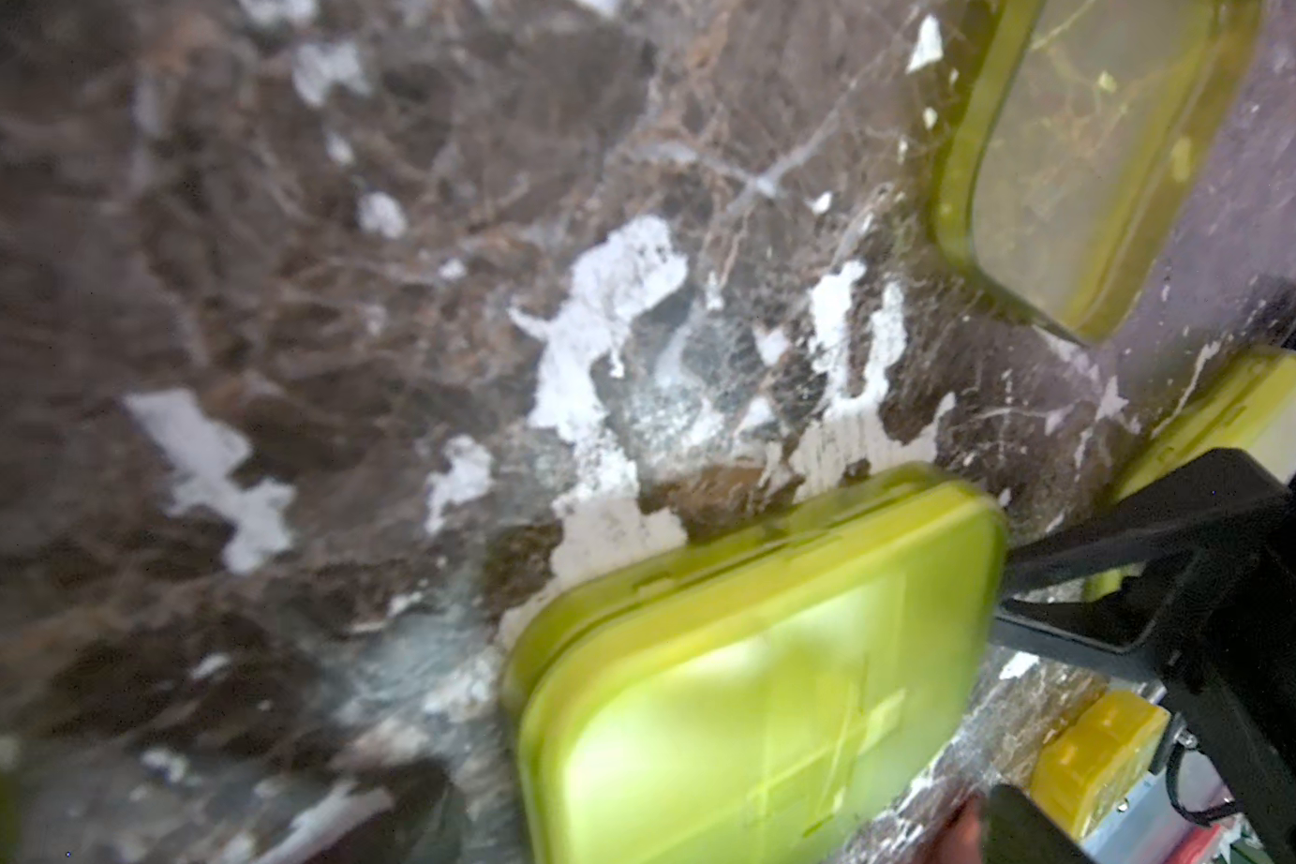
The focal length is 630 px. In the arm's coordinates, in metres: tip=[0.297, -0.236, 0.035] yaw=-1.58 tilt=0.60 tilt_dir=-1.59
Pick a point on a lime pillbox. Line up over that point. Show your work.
Lime pillbox: at (749, 725)
Going straight down, the gripper lands at: (712, 803)
Gap right in the image ≈ 0.007 m
Gap up in the image ≈ 0.011 m
Image right, in the arm's axes = (cos(yaw), sin(yaw)) = (cos(-1.58), sin(-1.58)) = (-0.009, -1.000)
Image up, in the arm's axes = (-sin(yaw), cos(yaw)) = (1.000, -0.009)
Move = gap right * image right + gap up * image up = 0.007 * (-0.009, -1.000) + 0.011 * (1.000, -0.009) = (0.011, -0.007) m
New position = tip + move = (0.297, -0.236) + (0.011, -0.007) = (0.308, -0.243) m
Length of the move = sqrt(0.011^2 + (-0.007)^2) = 0.013 m
Lined up to begin with (within 0.02 m)? 0.013 < 0.02, so yes
